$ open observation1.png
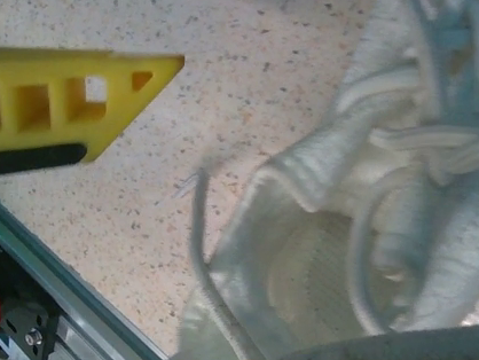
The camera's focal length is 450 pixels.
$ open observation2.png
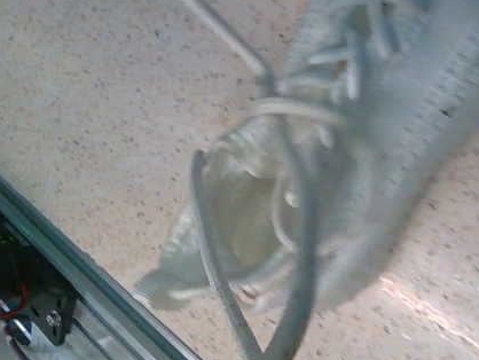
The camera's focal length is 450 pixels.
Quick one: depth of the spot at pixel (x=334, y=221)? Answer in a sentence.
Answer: Seen from the camera, the spot at pixel (x=334, y=221) lies at a depth of 17.8 cm.
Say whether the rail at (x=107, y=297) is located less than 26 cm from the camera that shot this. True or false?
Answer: False
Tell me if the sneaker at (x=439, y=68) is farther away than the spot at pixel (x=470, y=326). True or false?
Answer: False
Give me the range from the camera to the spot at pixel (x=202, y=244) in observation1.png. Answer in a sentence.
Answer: The spot at pixel (x=202, y=244) in observation1.png sits 23.8 cm from the camera.
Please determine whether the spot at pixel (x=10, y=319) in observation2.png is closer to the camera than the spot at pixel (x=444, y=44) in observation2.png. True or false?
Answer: False
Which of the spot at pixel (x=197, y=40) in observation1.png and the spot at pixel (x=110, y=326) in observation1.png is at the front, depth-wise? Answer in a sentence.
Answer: Of the spot at pixel (x=197, y=40) in observation1.png and the spot at pixel (x=110, y=326) in observation1.png, nearest the camera position is the spot at pixel (x=197, y=40) in observation1.png.
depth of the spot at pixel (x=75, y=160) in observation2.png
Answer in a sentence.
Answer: From the lens, the spot at pixel (x=75, y=160) in observation2.png is about 37.2 cm away.
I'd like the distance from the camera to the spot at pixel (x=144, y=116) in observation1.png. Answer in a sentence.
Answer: The distance between the lens and the spot at pixel (x=144, y=116) in observation1.png is 24.8 cm.
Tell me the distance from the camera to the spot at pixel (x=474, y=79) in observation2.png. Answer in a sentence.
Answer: The image puts the spot at pixel (x=474, y=79) in observation2.png at a depth of 16.1 cm.
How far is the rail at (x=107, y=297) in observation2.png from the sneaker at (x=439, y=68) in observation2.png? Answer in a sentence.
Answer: The actual distance between the rail at (x=107, y=297) in observation2.png and the sneaker at (x=439, y=68) in observation2.png is close to 31.3 cm.
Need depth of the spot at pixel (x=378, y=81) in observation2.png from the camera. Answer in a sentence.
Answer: The distance from the camera to the spot at pixel (x=378, y=81) in observation2.png is 16.7 cm.
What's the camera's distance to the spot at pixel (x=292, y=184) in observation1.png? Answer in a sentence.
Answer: The distance between the lens and the spot at pixel (x=292, y=184) in observation1.png is 12.1 cm.
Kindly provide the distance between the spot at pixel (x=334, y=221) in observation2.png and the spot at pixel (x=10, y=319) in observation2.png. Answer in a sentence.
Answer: The actual distance between the spot at pixel (x=334, y=221) in observation2.png and the spot at pixel (x=10, y=319) in observation2.png is close to 44.6 cm.
